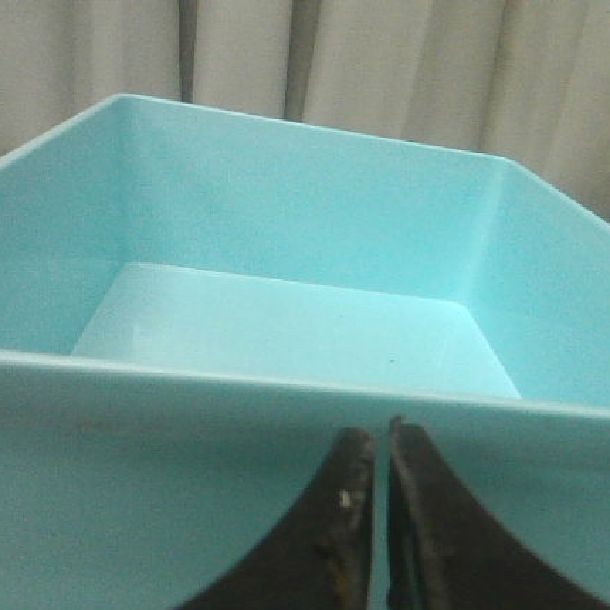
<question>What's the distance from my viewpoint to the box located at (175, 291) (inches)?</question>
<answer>15.5 inches</answer>
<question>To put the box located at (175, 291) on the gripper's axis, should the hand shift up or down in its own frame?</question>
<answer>down</answer>
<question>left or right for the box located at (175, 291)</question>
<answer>left</answer>
